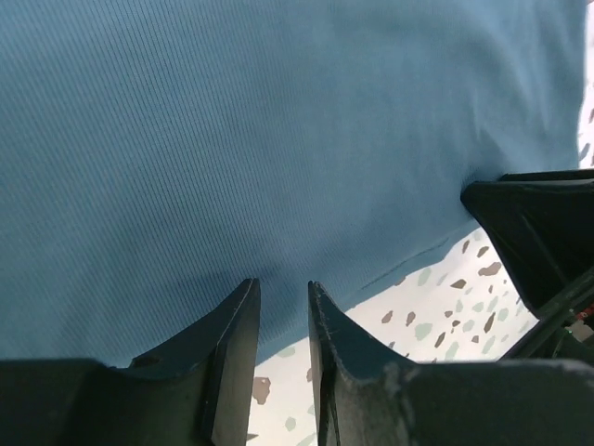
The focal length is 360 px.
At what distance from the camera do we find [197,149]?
0.138 m

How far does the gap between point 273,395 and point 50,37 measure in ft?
0.618

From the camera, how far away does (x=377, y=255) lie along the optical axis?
0.210 m

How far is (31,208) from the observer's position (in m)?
0.116

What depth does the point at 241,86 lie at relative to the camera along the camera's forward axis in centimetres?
13.9

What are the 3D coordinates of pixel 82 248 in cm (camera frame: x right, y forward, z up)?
(-7.8, 12.7, -0.8)

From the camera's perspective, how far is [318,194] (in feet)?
0.572

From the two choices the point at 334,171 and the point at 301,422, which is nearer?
the point at 334,171

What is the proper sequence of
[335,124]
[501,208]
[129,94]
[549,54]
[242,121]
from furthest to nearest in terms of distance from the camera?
[549,54] > [501,208] > [335,124] > [242,121] > [129,94]

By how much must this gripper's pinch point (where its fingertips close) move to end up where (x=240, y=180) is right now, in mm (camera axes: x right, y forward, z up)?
(-18, 3, 43)

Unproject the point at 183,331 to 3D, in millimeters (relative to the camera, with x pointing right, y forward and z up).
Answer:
(-30, 90, -26)

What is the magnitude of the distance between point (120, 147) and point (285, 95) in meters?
0.067

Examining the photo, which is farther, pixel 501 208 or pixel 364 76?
pixel 501 208

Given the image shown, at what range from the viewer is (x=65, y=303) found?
0.130 metres

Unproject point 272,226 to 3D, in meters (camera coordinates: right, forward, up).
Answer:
(-0.014, 0.167, 0.000)

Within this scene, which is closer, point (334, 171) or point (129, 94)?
point (129, 94)

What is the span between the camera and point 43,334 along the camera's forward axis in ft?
0.425

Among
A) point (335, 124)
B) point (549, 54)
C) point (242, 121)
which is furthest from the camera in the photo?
point (549, 54)

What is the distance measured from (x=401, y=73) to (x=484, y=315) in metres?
0.225

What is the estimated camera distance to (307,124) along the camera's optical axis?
160 mm

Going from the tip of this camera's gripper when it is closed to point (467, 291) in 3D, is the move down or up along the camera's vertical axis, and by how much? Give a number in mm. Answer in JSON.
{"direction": "down", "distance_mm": 26}

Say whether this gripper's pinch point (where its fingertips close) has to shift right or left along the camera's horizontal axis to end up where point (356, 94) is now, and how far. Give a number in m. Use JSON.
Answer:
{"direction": "right", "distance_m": 0.033}

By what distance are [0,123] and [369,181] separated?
0.149 metres

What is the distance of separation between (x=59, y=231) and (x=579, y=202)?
0.203m

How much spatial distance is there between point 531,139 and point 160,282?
260 mm

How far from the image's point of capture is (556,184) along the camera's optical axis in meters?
0.159

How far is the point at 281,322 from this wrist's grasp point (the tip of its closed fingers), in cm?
4.8
